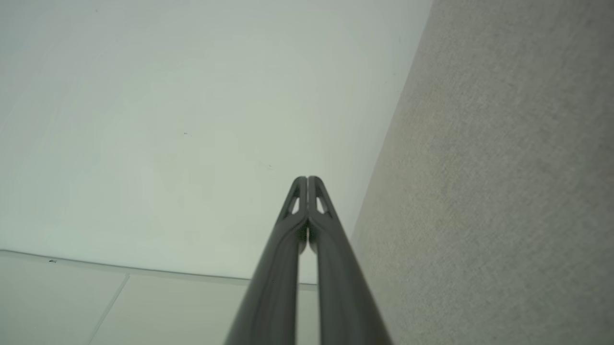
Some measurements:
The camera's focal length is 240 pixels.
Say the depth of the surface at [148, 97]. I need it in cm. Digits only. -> 56.0
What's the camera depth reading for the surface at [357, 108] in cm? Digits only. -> 58.7
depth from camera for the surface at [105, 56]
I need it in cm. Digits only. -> 52.0
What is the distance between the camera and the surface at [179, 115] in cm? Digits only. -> 58.4
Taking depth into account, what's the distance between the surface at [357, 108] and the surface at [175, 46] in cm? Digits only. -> 43.8
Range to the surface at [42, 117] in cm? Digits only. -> 57.9
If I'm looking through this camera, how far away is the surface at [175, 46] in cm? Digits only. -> 51.0
